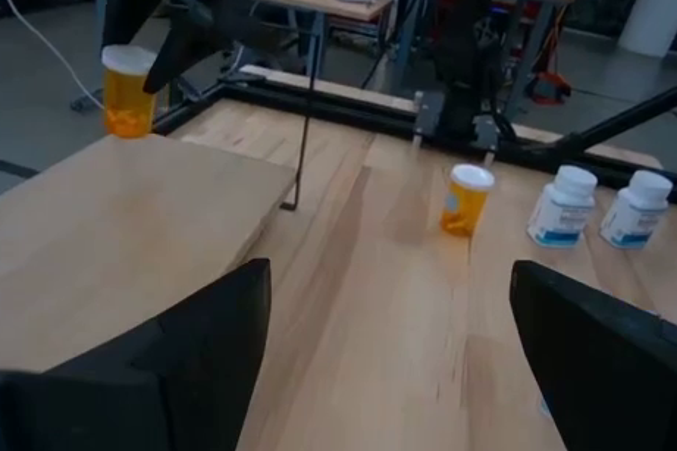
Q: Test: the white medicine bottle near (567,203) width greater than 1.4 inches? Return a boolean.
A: True
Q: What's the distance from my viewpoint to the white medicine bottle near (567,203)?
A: 19.5 inches
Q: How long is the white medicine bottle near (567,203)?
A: 3.5 inches
